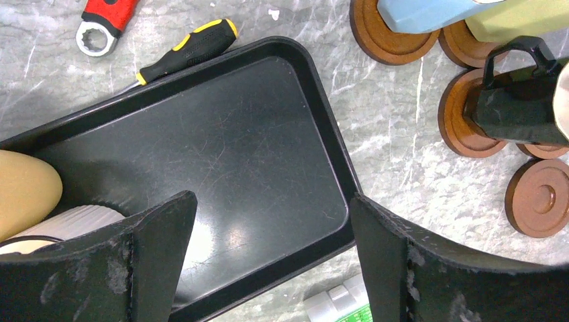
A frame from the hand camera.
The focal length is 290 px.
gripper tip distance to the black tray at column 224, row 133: 17.4 centimeters
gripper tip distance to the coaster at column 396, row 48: 26.1 centimeters
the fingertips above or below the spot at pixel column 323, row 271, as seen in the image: above
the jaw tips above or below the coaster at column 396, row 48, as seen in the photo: below
